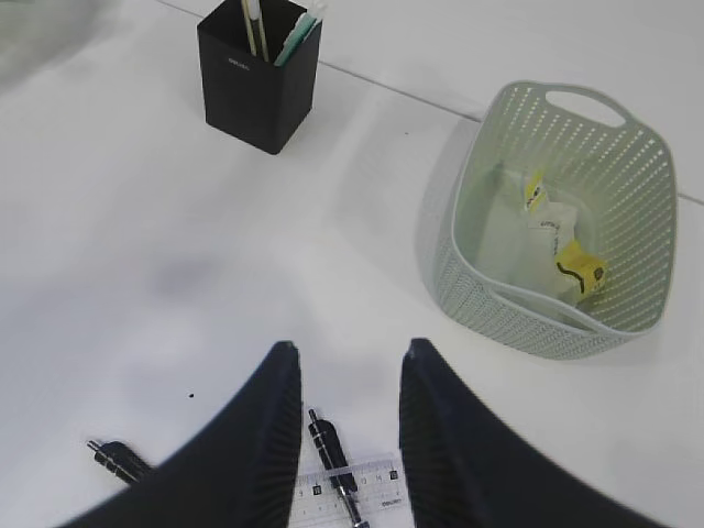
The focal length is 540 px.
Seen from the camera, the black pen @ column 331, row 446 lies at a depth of 35 cm.
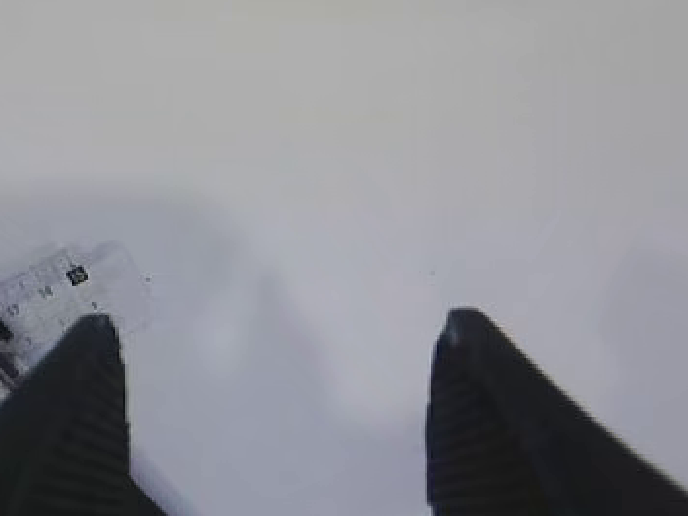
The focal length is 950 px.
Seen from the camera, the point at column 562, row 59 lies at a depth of 33 cm.
